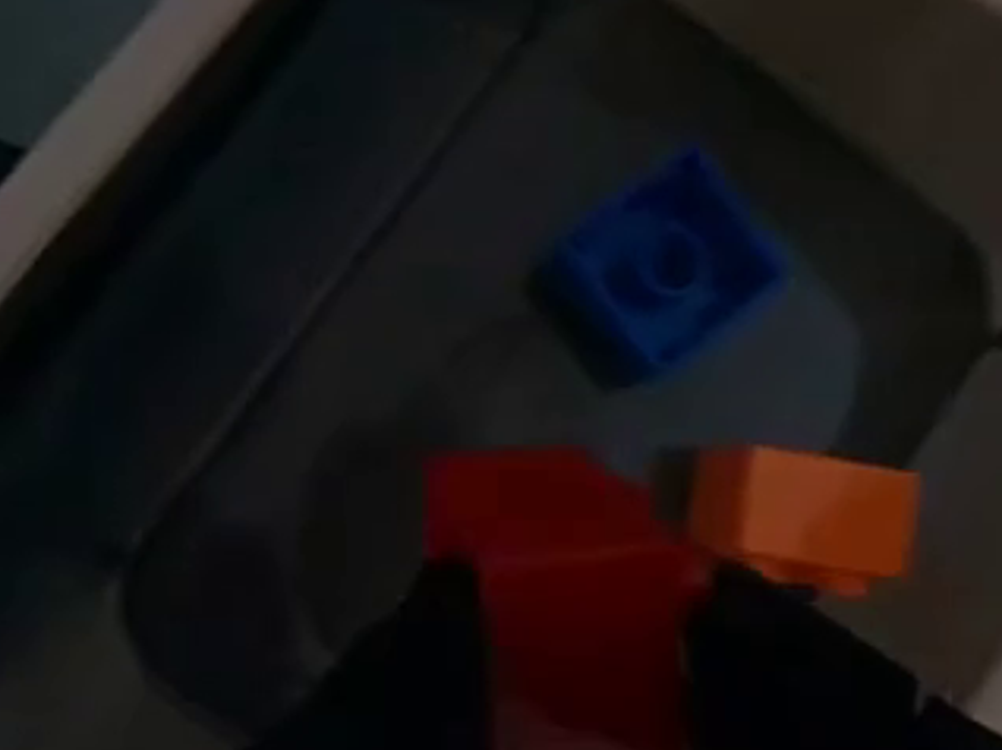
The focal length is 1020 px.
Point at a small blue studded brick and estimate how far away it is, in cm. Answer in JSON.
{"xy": [663, 272], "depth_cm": 18.9}
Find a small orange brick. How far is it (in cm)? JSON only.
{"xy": [801, 512], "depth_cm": 17.9}
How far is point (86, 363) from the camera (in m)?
0.20
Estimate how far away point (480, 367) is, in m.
0.21
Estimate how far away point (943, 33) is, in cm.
22.4
